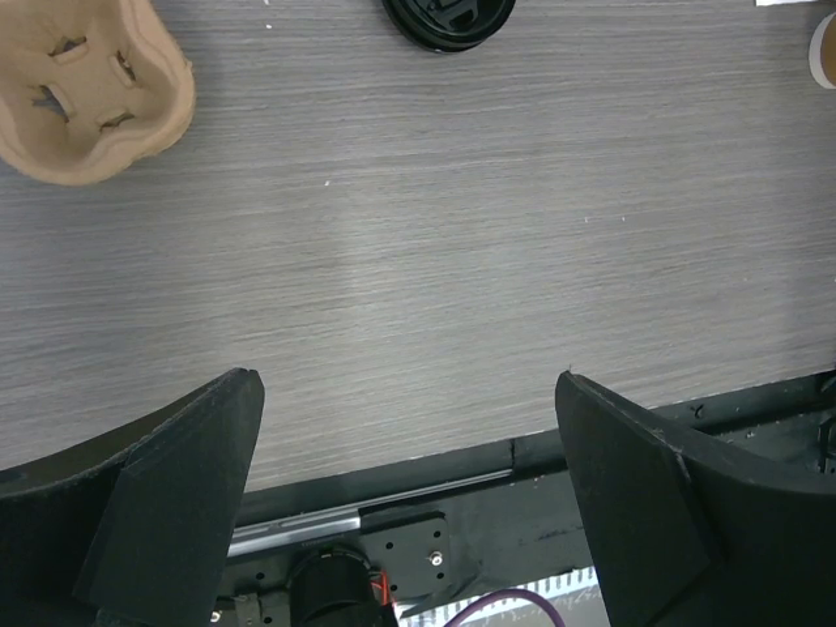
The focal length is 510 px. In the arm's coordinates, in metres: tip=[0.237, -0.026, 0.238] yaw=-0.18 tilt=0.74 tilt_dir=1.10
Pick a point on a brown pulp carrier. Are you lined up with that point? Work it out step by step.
Brown pulp carrier: pixel (85, 85)
Spot straight below the gripper: (331, 288)
Offset right in the image: about -0.142 m
Offset up in the image: about 0.127 m
Image right, in the arm's axes = (cos(yaw), sin(yaw)) = (cos(-0.18), sin(-0.18)) = (0.984, -0.179)
Image up, in the arm's axes = (-sin(yaw), cos(yaw)) = (0.179, 0.984)
Move = offset right * image right + offset up * image up = -0.142 * (0.984, -0.179) + 0.127 * (0.179, 0.984) = (-0.117, 0.150) m
Goal = tip + move = (0.237, -0.026) + (-0.117, 0.150) = (0.120, 0.124) m
Length of the move = sqrt((-0.117)^2 + 0.150^2) = 0.190 m
Lined up (within 0.02 m)? 0.190 >= 0.02, so no
